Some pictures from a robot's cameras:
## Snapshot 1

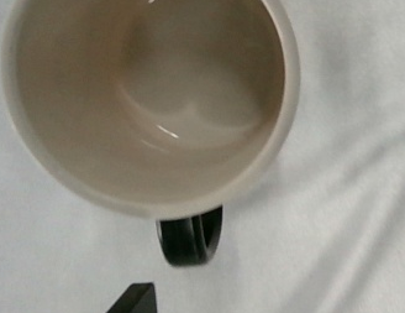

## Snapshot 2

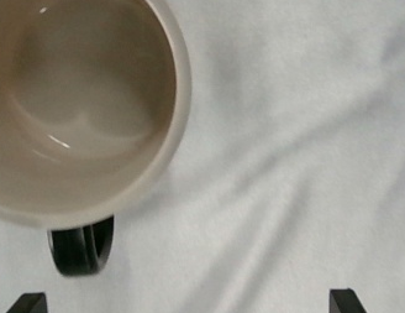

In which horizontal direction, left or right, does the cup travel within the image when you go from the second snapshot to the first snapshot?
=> right
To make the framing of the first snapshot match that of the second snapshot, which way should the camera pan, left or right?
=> right
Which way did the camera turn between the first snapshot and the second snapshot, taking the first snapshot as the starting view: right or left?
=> right
